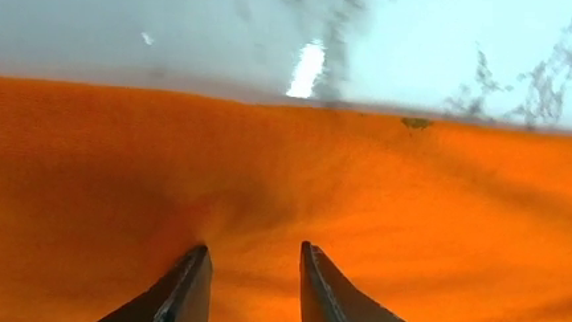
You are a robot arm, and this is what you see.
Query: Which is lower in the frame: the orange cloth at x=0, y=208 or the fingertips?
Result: The fingertips.
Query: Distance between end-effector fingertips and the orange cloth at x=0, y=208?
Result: 6.7 centimetres.
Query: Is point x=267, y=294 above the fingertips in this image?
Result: No.
